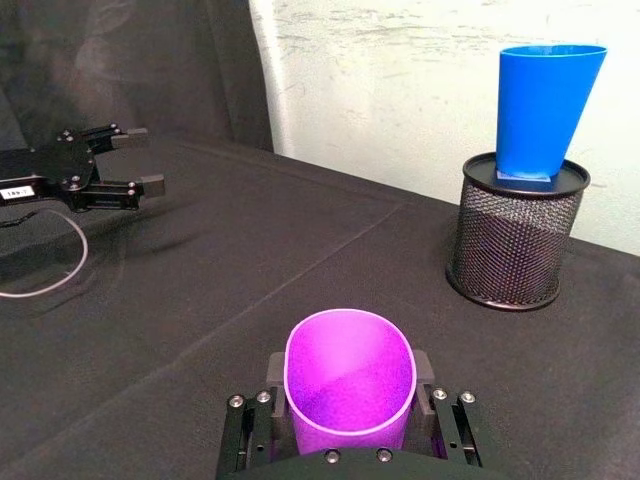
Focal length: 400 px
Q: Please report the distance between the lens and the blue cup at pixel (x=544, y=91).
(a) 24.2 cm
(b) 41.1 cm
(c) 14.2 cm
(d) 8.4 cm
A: a
